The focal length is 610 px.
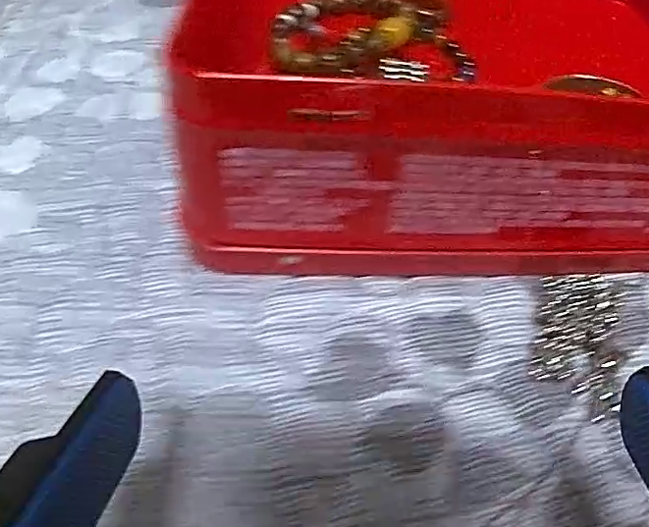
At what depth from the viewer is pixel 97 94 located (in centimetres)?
23.2

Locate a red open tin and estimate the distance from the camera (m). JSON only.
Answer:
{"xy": [508, 190], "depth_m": 0.153}

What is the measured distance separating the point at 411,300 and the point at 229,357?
55mm

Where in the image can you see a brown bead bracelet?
(351, 33)

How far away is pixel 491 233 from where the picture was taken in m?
0.165

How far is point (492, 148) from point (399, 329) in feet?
0.187

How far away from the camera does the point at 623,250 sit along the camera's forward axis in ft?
0.568

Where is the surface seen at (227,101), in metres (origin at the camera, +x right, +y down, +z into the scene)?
(-0.022, -0.036, 0.131)

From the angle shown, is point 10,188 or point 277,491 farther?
point 10,188

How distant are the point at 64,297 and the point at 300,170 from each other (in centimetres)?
8.2

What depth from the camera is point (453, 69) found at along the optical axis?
25.2cm

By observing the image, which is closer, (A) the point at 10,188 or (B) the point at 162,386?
(B) the point at 162,386

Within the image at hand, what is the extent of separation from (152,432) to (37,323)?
0.050 metres

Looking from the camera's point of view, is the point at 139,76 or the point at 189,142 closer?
the point at 189,142

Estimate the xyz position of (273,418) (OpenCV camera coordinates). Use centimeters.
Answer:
(-1.3, 3.9, 14.8)

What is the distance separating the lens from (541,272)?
18.0 cm

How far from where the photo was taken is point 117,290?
17.1 centimetres

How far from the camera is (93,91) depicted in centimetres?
23.3

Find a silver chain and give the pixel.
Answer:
(571,329)

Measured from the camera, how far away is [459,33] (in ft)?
0.917
